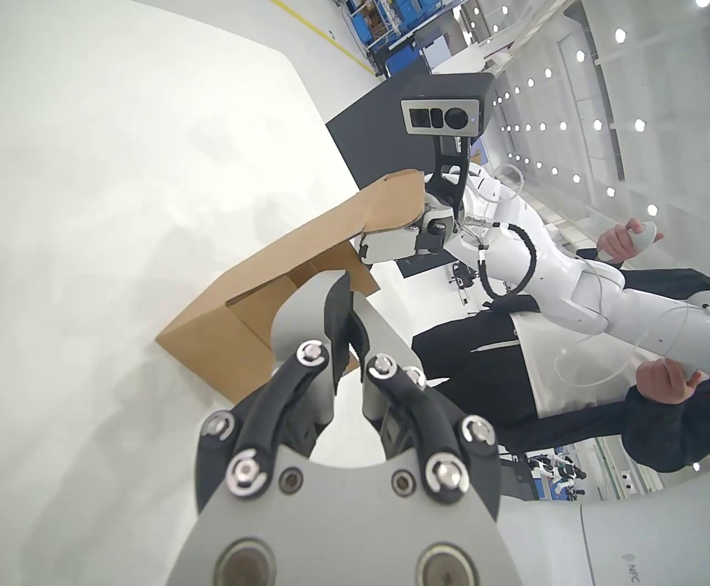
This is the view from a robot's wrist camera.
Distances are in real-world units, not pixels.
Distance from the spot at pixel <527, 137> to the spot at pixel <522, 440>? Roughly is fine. approx 7.71 m
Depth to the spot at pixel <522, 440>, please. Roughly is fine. Maybe 0.67 m.
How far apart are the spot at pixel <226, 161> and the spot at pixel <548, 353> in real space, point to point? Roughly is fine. About 0.82 m apart.
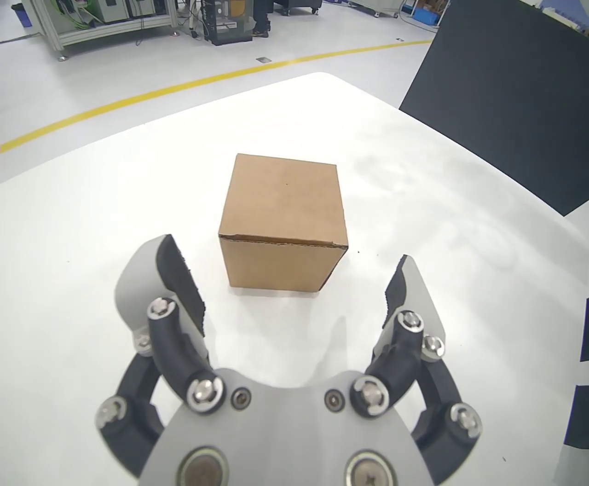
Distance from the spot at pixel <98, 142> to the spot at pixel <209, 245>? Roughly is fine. approx 0.23 m
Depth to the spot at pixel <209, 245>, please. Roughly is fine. Maybe 0.22 m.
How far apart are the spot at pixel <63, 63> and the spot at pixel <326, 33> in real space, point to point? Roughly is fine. About 3.05 m apart.
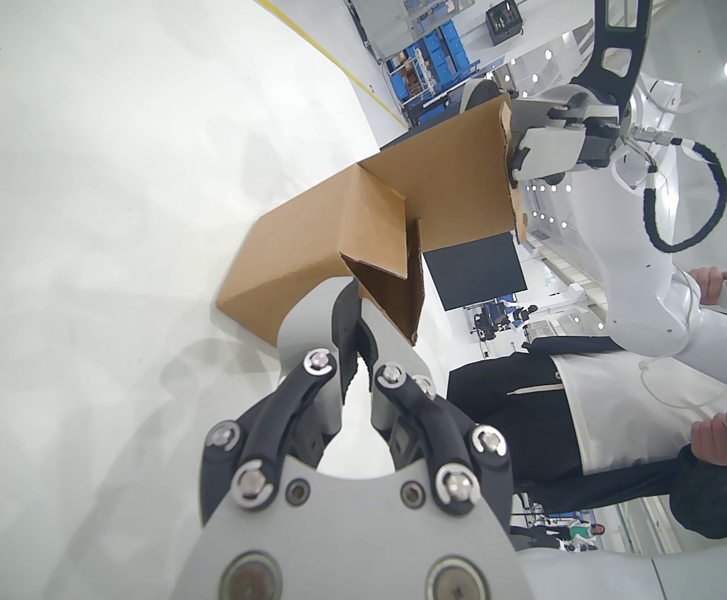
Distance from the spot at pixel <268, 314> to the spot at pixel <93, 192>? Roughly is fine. approx 0.10 m
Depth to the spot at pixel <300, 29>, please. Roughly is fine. Maybe 2.16 m.
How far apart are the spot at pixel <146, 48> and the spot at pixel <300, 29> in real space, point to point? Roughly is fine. About 2.96 m apart.
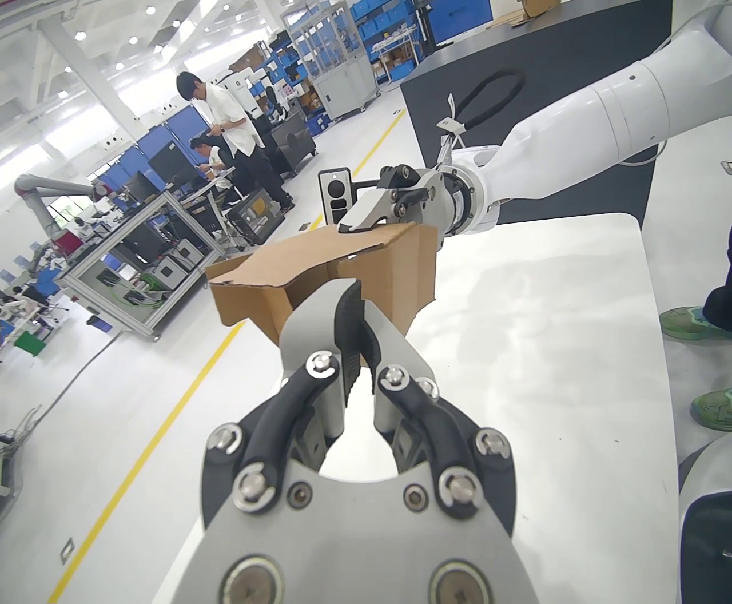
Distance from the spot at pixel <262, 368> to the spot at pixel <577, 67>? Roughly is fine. approx 1.85 m
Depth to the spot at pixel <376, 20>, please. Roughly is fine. Maybe 5.22 m.
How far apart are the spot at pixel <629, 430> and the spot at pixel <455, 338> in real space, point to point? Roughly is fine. About 0.24 m apart.
